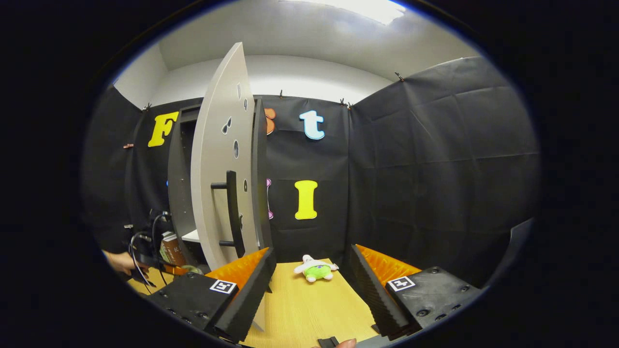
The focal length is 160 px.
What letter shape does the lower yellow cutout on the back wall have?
It is shaped like a capital letter I.
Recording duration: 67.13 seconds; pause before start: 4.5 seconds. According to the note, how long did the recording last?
67.13 seconds
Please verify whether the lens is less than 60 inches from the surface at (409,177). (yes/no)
yes
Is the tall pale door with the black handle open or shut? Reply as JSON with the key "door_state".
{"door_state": "open"}
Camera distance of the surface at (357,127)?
46.2 inches
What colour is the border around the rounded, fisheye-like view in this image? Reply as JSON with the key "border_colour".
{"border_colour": "black"}
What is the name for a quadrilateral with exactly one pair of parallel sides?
It is called a trapezoid, or a trapezium in British English.
